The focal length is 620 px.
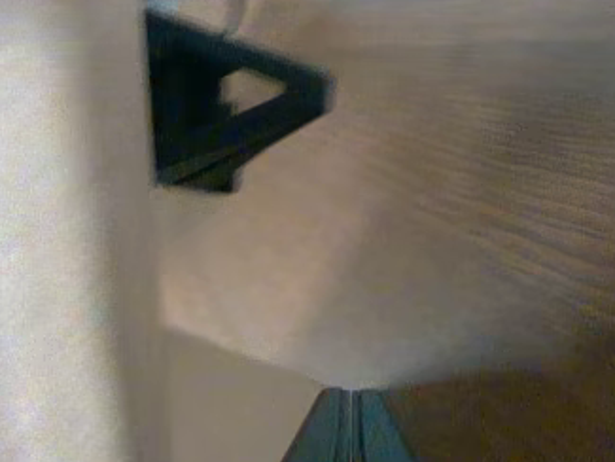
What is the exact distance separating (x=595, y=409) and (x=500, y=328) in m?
0.05

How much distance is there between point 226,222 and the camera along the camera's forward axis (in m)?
0.58

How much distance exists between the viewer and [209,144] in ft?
0.75

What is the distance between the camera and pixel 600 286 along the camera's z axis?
0.20 m

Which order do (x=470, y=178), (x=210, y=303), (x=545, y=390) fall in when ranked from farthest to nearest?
(x=210, y=303)
(x=470, y=178)
(x=545, y=390)

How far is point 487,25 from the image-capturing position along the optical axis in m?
0.33

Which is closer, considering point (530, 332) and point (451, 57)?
point (530, 332)

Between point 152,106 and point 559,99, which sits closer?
point 152,106

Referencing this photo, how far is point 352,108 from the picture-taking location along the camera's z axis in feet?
1.45

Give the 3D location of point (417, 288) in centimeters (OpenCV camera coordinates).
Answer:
(5.2, 2.7, 28.8)

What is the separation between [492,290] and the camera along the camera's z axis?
0.24 metres

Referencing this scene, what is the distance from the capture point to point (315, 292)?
0.37m

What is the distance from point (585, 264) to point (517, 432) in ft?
0.20

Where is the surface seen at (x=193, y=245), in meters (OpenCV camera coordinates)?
(-0.112, 0.013, 0.630)

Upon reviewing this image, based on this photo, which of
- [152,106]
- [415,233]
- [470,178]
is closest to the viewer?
[152,106]

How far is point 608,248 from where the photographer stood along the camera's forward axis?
204 mm

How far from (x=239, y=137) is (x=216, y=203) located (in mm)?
408

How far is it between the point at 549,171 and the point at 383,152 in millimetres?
141

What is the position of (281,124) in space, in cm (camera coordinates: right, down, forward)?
(-0.9, -3.9, 22.1)

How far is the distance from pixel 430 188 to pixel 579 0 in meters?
0.11

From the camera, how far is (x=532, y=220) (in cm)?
24.1

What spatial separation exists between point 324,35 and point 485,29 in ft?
0.87

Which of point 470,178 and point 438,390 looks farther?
point 470,178
